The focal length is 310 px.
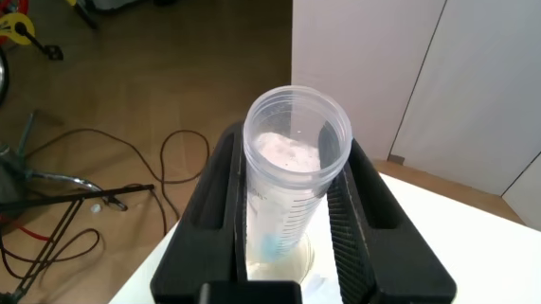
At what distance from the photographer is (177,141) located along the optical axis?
147.9cm

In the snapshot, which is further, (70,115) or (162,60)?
(162,60)

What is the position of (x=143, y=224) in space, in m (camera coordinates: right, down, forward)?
(-0.484, 0.277, 1.145)

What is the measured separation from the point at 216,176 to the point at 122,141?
5.203 feet

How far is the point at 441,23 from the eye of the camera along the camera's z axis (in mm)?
818

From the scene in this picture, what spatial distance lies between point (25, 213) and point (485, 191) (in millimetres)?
1793

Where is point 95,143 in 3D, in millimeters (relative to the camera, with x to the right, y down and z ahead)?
(-893, -43, 1506)

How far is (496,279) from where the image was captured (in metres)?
0.259

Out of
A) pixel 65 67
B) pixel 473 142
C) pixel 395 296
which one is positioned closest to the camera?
pixel 395 296

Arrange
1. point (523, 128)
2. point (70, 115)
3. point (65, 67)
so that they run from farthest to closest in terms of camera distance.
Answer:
point (65, 67) → point (70, 115) → point (523, 128)

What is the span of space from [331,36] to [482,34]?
381 millimetres

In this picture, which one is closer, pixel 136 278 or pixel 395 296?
pixel 395 296

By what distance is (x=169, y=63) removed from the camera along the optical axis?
196.5cm

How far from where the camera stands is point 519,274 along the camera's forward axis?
0.856ft

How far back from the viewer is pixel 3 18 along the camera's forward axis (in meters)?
1.665

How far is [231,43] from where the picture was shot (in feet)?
6.884

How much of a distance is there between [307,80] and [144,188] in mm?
768

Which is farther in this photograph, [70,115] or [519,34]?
[70,115]

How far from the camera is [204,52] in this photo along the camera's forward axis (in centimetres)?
203.1

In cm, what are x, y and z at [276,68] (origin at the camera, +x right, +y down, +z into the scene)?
(3.3, -51.2, 187.0)

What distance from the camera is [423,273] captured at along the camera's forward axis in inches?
2.74

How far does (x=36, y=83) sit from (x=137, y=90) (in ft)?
2.439

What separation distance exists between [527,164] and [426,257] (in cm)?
118.5
